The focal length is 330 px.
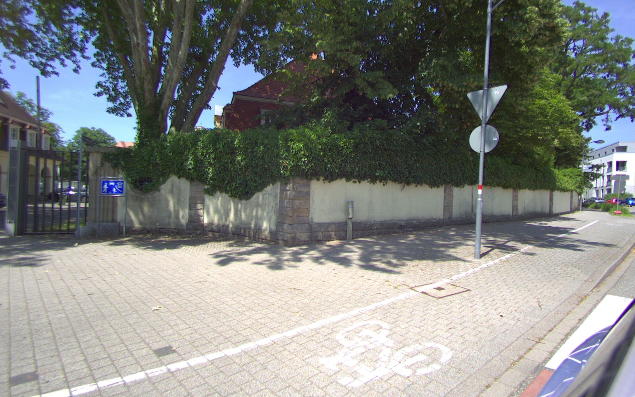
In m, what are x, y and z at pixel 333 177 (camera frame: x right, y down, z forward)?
(0.57, -0.46, 9.14)

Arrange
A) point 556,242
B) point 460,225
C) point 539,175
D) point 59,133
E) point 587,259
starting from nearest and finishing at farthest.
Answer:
point 587,259 → point 556,242 → point 460,225 → point 539,175 → point 59,133

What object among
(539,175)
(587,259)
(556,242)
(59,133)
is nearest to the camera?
(587,259)

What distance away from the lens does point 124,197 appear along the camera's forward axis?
11.2m

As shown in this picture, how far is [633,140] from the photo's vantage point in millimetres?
72365

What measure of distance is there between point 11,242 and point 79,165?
3064 mm

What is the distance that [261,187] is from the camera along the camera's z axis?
9.57 meters

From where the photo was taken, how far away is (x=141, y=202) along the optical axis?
37.0 ft

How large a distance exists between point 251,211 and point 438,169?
6.45m

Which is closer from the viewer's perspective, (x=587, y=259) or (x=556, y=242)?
(x=587, y=259)

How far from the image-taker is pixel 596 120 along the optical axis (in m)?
29.8

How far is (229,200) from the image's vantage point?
10507 mm

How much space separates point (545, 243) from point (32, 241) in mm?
14410

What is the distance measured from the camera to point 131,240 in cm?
983

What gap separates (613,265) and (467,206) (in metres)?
6.44

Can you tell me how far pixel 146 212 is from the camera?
11271 millimetres

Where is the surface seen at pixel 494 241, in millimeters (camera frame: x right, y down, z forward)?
(4967, 1221, 9013)

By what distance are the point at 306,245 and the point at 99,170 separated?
7.73 meters

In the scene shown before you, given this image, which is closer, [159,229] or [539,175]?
[159,229]

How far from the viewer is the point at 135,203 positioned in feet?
36.9

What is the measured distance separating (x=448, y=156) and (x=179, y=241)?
30.4ft

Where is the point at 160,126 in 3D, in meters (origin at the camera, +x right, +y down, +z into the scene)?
(-6.30, -2.72, 13.54)
